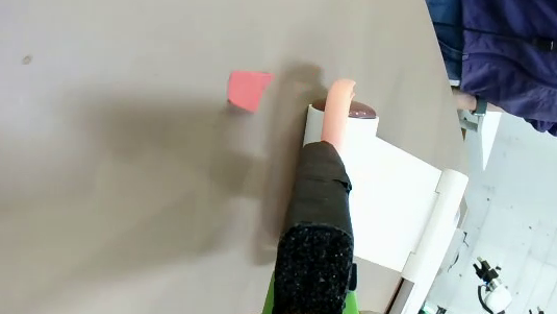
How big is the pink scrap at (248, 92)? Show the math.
Real span ~ 2.1 cm
Edge pixels: (246, 112), (252, 71)
Span in the image = sqrt((252 - 246)**2 + (112 - 71)**2) = 41 px
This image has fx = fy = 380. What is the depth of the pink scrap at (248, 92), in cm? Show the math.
Depth = focal length * real span / span in the image = 380 * 2.1 / 41 = 19.5 cm
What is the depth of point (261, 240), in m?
0.242
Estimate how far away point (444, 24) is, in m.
0.533
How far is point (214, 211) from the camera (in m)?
0.197
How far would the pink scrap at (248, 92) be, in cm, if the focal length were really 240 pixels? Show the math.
Depth = focal length * real span / span in the image = 240 * 2.1 / 41 = 12.3 cm
